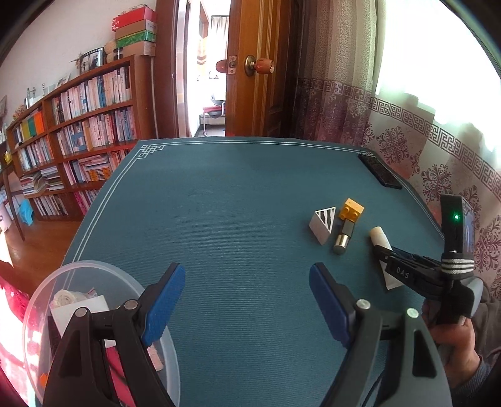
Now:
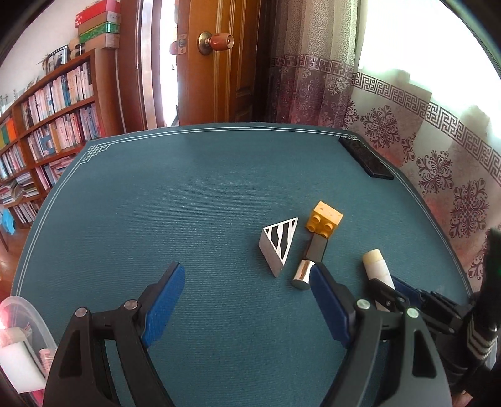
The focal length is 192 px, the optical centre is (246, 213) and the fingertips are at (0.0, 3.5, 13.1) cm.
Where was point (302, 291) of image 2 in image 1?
[339, 255]
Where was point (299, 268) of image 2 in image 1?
[337, 239]
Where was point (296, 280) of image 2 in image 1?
[336, 246]
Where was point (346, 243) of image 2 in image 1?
[366, 229]
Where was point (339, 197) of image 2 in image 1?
[360, 199]
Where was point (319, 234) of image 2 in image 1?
[348, 219]
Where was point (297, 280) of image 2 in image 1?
[337, 246]
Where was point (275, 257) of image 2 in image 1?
[323, 229]
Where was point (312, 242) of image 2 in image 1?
[344, 224]
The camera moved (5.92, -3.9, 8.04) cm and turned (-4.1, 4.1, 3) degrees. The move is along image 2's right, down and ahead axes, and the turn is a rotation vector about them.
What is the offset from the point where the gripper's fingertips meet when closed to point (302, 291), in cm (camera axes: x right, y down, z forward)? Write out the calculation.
Match in image 1: (339, 255)
Lens distortion: noticeable, but triangulation still works here
With the camera's turn undone = (339, 255) rotated by (4.1, -4.1, -3) degrees = (323, 235)
Shift in y = 235 − 291 = -56 px
Pixels from centre = 235 − 213 = 22 px
Depth = (focal length × move down − pixels from centre × move ahead) / shift = (192 × (-3.9) − 22 × 8.04) / (-56) = (-748.8 − 176.88) / (-56) = -925.68 / (-56) = 16.5 cm
Right of the camera ≈ 5.3 cm
Down from the camera ≈ 7.3 cm
From the fingertips = (right, down, depth) − fingertips = (5.3, 7.3, 16.5) − (0.0, 3.5, 13.1) = (5.3, 3.8, 3.4) cm
Between the fingers? no
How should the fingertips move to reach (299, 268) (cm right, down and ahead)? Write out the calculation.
Match in image 1: (337, 239)
Lens distortion: small
With the camera's turn undone = (337, 239) rotated by (4.1, -4.1, -3) degrees = (321, 220)
Shift in y = 220 − 268 = -48 px
Pixels from centre = 220 − 213 = 7 px
Depth = (focal length × move down − pixels from centre × move ahead) / shift = (192 × (-3.9) − 7 × 8.04) / (-48) = (-748.8 − 56.28) / (-48) = -805.08 / (-48) = 16.8 cm
Right of the camera ≈ 4.9 cm
Down from the camera ≈ 5.0 cm
From the fingertips = (right, down, depth) − fingertips = (4.9, 5.0, 16.8) − (0.0, 3.5, 13.1) = (4.9, 1.5, 3.7) cm
Between the fingers? no
